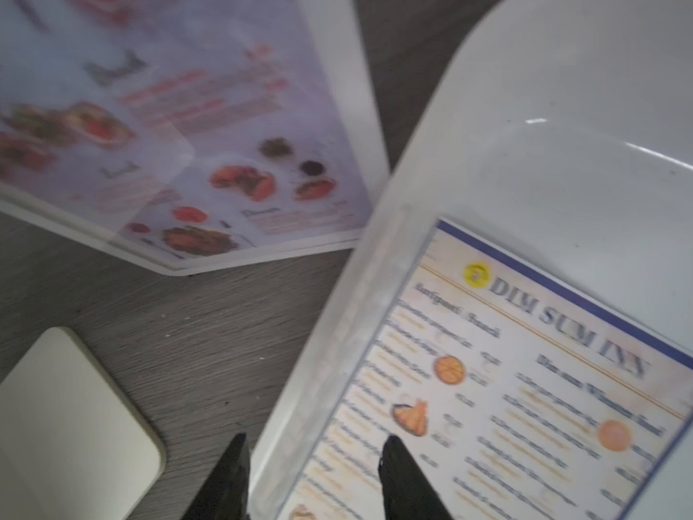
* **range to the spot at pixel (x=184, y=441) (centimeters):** 22.5
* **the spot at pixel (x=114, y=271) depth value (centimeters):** 24.6
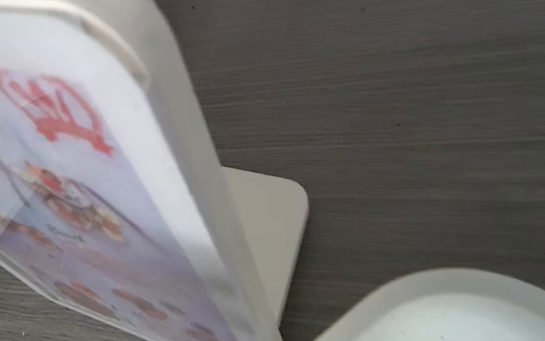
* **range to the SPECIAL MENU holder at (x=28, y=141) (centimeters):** 8.3
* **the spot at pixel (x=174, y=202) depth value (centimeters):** 8.3
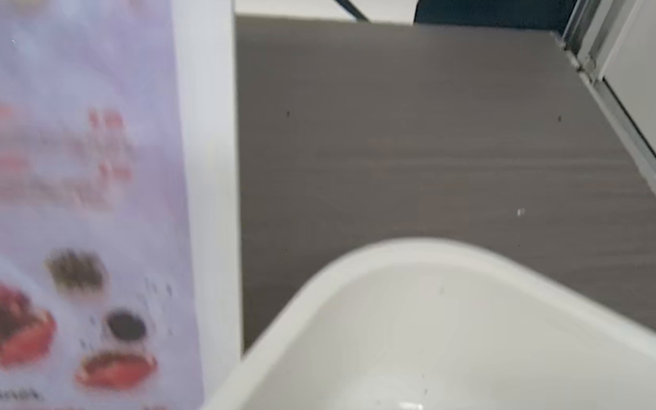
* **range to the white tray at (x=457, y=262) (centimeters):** 16.1
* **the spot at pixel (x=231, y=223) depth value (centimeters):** 11.6
